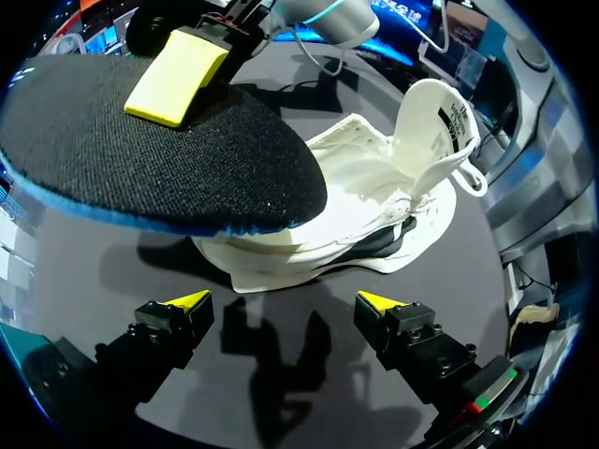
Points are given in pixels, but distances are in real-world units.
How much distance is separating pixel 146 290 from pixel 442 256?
364mm

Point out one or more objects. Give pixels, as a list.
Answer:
- shoe (365, 202)

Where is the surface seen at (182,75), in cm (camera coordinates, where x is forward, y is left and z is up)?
(4.5, 3.8, 5.1)

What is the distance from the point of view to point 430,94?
7.8 cm

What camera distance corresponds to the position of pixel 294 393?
13.6 centimetres

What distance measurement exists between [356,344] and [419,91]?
0.707 ft

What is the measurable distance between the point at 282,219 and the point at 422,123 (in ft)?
0.38

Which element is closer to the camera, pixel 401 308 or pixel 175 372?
pixel 401 308

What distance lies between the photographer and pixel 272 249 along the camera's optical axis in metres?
0.11

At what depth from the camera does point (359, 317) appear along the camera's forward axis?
0.334 ft

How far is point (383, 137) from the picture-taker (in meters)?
0.13

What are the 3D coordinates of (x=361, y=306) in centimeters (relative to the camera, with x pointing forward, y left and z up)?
(9.9, -3.8, -4.6)

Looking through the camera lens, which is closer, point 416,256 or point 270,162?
point 270,162

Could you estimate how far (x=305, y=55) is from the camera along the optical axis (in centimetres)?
47.9

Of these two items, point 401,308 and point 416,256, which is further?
point 416,256

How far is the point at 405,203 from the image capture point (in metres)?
0.10

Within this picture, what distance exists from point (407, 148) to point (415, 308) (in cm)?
11.4

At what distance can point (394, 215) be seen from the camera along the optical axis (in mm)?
106
